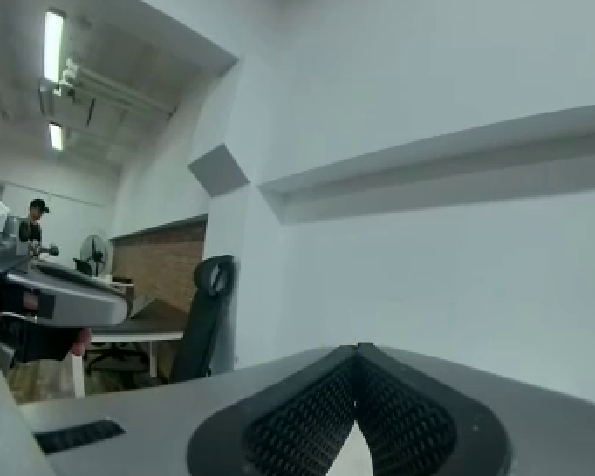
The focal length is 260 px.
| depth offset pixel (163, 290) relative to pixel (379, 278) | 1556 mm |
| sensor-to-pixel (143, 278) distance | 2967 mm |
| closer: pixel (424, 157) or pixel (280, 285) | Pixel (424, 157) |
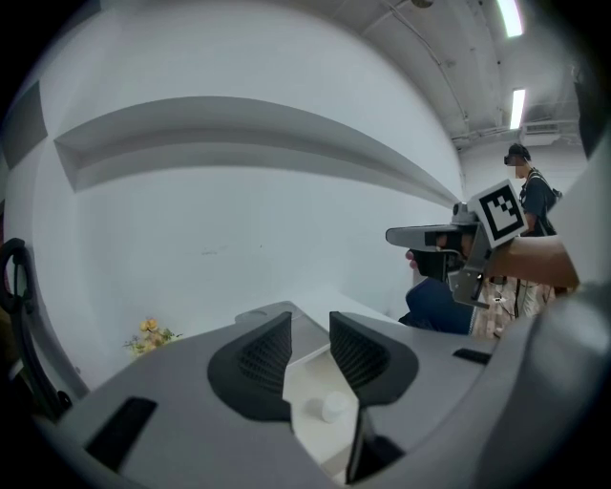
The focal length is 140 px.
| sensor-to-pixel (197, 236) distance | 388 mm |
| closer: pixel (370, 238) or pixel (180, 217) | Pixel (180, 217) |
